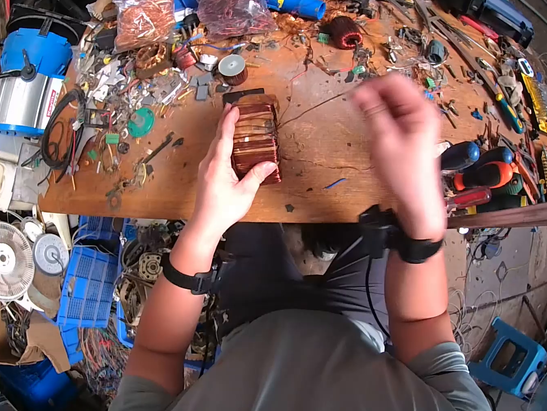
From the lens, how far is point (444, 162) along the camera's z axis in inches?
11.38

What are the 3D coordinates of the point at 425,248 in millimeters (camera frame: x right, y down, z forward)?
(159, 44, 224)

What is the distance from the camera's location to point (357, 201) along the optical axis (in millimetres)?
419

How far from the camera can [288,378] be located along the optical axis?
0.774 ft

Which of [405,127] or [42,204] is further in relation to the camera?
[42,204]

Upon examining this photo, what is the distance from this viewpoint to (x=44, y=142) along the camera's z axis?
1.519 ft

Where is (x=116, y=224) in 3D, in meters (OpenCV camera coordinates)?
(-0.793, 0.103, 1.087)

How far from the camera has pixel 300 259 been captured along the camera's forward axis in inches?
43.69

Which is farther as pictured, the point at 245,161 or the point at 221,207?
the point at 245,161

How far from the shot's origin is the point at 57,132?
500 mm

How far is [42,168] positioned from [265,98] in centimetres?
67.6

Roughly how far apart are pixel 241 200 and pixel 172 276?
5.62 inches

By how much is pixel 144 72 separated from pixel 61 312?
103.1 cm

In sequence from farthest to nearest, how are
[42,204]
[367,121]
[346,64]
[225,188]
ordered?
[42,204], [346,64], [225,188], [367,121]

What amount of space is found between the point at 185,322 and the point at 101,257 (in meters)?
0.98

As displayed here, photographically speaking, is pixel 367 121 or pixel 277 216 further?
pixel 277 216

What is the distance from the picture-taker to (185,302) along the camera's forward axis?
308 mm

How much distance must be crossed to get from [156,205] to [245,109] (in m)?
0.27

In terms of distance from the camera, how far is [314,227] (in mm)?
1037

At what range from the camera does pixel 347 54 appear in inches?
17.10

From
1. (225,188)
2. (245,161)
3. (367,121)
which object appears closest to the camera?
(367,121)

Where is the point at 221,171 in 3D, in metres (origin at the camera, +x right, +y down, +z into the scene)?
(-0.061, -0.041, 0.291)

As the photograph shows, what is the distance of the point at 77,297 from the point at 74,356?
70.5cm
